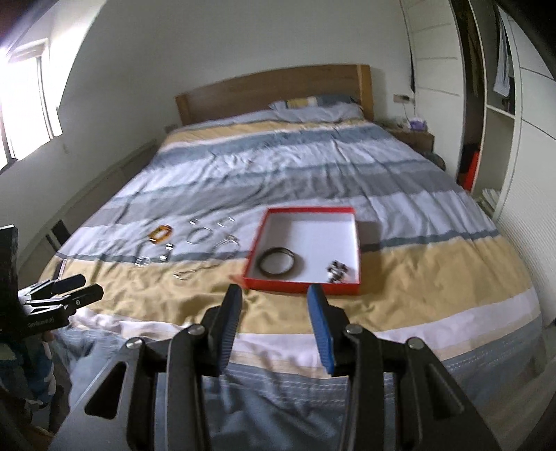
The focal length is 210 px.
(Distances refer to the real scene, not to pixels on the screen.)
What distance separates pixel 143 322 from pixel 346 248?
433mm

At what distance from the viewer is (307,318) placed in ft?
1.04

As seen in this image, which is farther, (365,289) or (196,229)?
(196,229)

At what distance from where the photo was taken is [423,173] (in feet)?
1.97

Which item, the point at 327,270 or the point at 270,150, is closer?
the point at 327,270

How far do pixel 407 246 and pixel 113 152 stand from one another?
7.223 ft

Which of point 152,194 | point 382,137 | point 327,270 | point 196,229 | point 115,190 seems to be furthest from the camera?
point 115,190

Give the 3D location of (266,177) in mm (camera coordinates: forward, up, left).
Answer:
(759, 206, 31)

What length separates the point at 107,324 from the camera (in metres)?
0.34

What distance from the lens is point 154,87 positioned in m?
1.60

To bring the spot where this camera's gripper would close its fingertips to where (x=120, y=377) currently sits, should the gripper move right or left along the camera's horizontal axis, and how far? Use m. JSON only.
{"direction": "left", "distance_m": 0.055}

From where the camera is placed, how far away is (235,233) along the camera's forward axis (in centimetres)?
52.9

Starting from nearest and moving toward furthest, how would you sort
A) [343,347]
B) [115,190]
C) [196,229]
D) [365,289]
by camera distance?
[343,347] < [365,289] < [196,229] < [115,190]

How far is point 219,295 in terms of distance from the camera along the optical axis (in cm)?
38.0

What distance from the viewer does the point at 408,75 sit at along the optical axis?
51.16 inches

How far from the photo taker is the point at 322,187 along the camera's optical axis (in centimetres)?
62.8

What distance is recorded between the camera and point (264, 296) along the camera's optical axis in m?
0.37

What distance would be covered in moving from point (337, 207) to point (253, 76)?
174.9 cm

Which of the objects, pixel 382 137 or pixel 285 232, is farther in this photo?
pixel 382 137

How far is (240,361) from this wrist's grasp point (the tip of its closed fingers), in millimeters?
206

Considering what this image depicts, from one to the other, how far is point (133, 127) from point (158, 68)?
69.7 centimetres

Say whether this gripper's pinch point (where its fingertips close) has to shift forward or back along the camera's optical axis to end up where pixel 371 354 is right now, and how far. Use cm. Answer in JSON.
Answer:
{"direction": "back", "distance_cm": 6.8}

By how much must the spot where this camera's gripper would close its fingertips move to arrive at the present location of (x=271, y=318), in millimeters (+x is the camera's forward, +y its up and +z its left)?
(204, -103, 7)

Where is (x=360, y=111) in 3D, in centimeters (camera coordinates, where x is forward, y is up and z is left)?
(140.6, 97.4, -68.0)

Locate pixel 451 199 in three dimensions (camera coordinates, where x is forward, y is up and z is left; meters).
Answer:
(0.460, 0.101, -0.519)

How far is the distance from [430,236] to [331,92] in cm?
171.2

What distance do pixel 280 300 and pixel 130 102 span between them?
2392 mm
